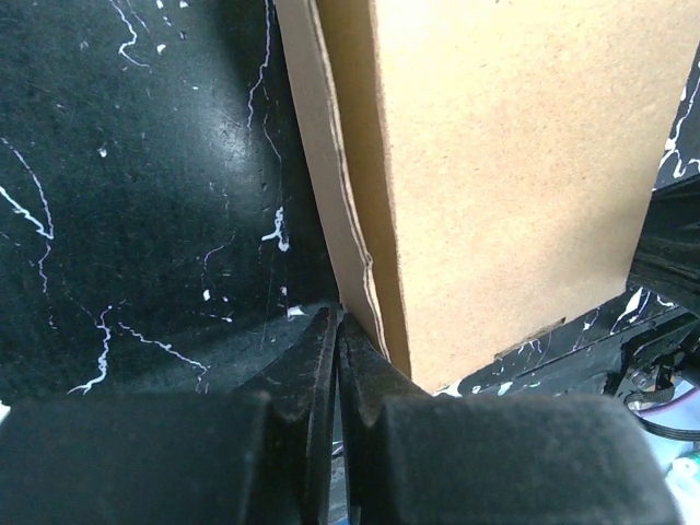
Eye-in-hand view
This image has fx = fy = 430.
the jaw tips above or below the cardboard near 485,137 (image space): below
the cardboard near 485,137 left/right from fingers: right: 3.2 centimetres
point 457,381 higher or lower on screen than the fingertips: lower
